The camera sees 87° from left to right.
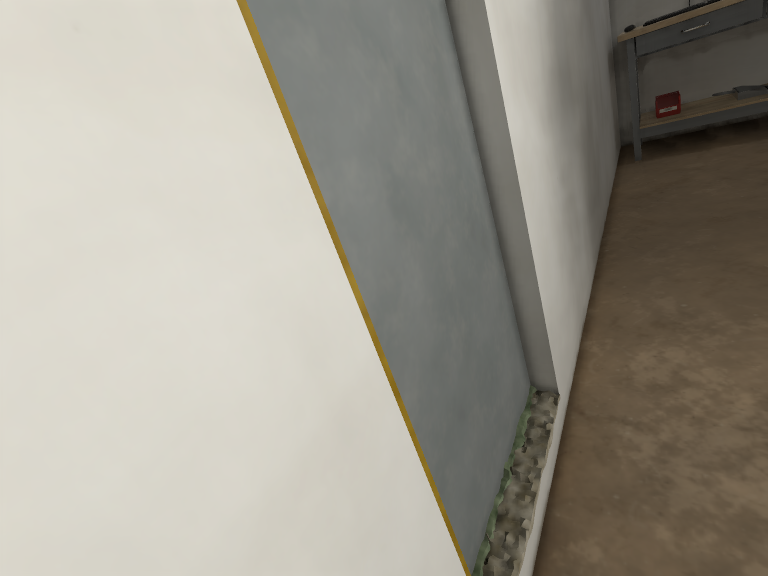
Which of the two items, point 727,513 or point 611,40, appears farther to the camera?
point 611,40

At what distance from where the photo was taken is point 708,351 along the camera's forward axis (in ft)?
4.117

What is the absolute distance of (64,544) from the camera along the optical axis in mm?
207

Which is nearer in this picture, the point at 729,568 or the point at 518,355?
the point at 729,568

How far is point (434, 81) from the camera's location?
749 millimetres

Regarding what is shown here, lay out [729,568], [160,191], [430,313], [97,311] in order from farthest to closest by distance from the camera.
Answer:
[729,568] > [430,313] > [160,191] > [97,311]

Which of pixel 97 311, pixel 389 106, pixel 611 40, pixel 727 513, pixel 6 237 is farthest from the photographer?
pixel 611 40

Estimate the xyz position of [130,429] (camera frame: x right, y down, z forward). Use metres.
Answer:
(-0.147, 0.082, 0.235)

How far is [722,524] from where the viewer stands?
0.843m

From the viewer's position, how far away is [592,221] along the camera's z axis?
1876 mm

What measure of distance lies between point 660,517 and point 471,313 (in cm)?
62.3

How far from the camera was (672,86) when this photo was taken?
3.201 m

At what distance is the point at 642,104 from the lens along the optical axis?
10.982ft

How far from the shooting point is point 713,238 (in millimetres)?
1805

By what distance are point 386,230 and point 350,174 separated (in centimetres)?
10.3

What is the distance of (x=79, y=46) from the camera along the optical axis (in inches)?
8.72

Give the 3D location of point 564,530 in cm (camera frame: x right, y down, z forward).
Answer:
(41.5, 55.8, 93.1)

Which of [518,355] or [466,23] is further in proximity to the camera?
[518,355]

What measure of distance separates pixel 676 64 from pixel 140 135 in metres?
4.091

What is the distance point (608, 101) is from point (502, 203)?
8.100 feet

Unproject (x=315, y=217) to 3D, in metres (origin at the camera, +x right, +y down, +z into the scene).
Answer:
(-0.062, -0.064, 0.368)

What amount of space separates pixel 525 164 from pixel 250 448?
2.929 ft

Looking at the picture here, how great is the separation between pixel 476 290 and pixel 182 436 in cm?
70.4
